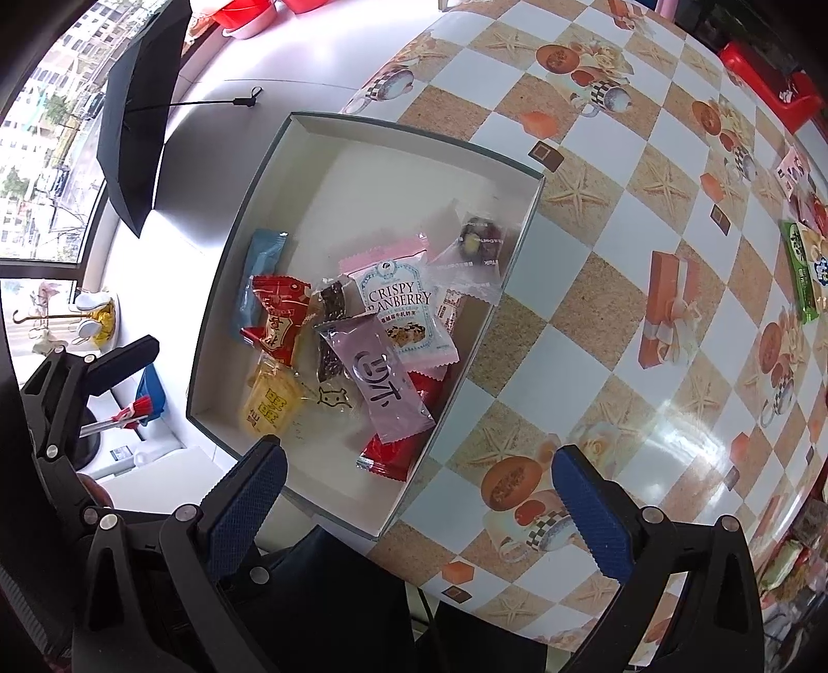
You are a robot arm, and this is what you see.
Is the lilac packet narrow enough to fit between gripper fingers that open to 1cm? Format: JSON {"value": false}
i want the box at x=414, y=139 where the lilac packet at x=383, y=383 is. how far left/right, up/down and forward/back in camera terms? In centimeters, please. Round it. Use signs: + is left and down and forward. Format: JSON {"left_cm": 2, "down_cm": 17, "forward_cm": 0}
